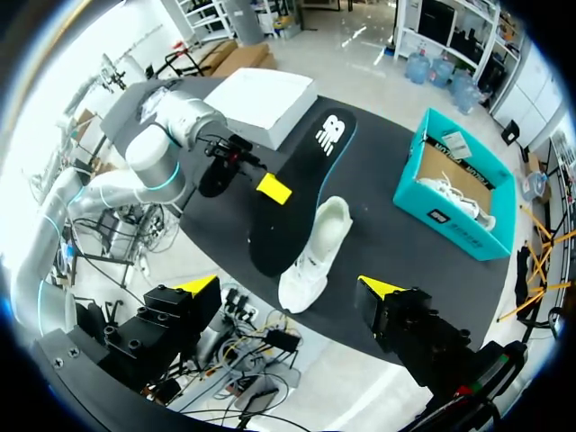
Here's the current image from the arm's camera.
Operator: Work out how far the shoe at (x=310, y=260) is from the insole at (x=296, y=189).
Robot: Around 15 centimeters
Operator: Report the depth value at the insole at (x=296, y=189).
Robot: Around 25 centimeters
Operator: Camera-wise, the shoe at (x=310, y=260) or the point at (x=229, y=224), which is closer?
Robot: The shoe at (x=310, y=260)
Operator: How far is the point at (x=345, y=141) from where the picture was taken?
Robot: Around 23 centimeters
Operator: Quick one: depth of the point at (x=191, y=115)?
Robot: Around 27 centimeters
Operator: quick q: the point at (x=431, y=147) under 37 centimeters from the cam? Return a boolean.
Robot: False
